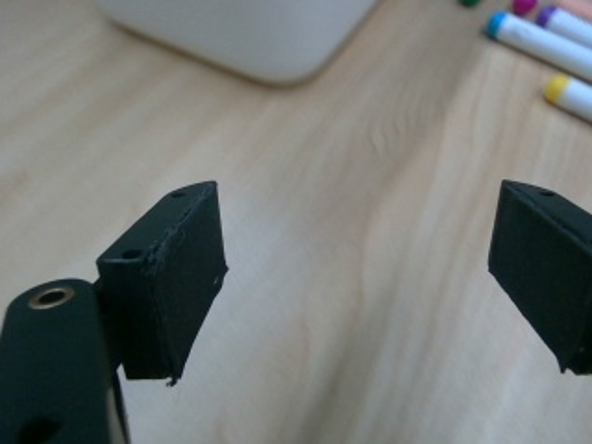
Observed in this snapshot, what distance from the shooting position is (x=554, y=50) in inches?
8.81

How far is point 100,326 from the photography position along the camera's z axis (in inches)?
2.66

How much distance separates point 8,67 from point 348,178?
0.209 meters

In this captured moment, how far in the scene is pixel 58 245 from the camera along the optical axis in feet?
0.625

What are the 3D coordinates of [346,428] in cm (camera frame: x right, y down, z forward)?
(1.9, 7.7, 14.8)

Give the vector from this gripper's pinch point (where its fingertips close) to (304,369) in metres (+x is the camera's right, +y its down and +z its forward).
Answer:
(-0.012, 0.063, 0.052)

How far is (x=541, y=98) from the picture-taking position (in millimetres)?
220

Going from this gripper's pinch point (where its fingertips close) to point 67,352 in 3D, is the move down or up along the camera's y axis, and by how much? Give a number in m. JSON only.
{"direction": "down", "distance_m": 0.024}

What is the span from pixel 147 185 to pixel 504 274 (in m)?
0.167

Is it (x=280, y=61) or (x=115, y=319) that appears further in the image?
(x=280, y=61)

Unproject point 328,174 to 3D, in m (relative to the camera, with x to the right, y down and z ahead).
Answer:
(0.017, -0.024, 0.200)

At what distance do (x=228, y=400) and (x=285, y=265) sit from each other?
59 millimetres

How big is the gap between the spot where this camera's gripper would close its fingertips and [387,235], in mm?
82

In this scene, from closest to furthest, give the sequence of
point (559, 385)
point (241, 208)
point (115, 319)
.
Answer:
point (115, 319)
point (559, 385)
point (241, 208)

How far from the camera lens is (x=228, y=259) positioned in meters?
0.183

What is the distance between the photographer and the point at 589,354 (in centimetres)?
7.3

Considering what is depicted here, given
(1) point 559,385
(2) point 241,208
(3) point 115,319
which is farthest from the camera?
(2) point 241,208

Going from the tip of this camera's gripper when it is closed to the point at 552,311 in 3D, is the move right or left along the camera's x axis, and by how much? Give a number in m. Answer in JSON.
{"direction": "right", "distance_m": 0.040}

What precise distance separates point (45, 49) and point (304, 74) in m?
0.158

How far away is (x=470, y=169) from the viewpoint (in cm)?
19.8

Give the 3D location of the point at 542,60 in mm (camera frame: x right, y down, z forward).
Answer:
(154, -101, 234)

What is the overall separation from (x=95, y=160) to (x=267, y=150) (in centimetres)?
8.7

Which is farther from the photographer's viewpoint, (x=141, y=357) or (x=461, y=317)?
(x=461, y=317)

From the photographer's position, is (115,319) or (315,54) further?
(315,54)

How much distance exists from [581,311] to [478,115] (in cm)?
16.9

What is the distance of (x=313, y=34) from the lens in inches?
9.00

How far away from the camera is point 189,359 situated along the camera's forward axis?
6.38 inches
